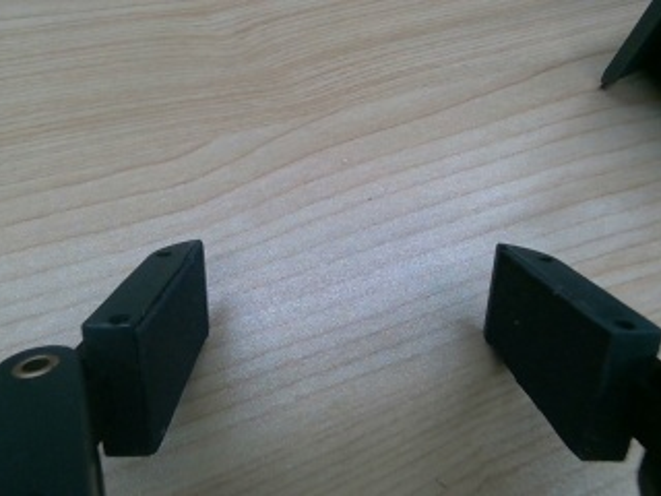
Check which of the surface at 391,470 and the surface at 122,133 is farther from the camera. The surface at 122,133
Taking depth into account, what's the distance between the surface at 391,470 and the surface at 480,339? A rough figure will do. Approx. 4 centimetres
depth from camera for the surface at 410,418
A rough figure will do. Approx. 10 centimetres
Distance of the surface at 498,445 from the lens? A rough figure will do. Approx. 10 centimetres
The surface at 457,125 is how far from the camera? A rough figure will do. Approx. 14 centimetres
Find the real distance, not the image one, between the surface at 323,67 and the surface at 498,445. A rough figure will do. Approx. 12 centimetres
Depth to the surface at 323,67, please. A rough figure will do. Approx. 15 centimetres
